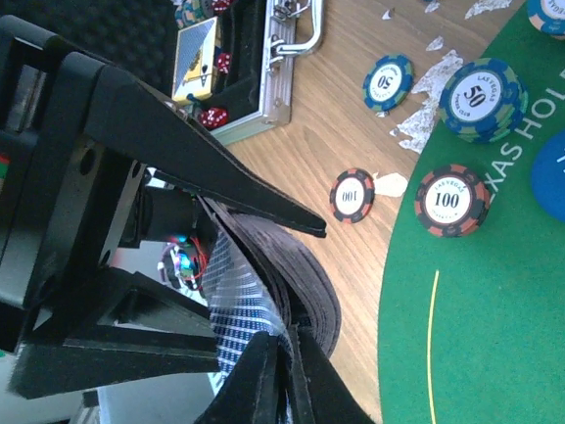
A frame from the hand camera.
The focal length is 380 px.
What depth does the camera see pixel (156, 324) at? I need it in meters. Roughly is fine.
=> 0.15m
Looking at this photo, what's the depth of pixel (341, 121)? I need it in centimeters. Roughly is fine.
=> 30cm
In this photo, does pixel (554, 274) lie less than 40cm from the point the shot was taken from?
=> yes
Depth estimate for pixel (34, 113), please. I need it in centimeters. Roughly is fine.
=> 10cm
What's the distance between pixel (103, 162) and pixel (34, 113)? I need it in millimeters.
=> 41mm
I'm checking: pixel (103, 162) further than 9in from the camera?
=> no
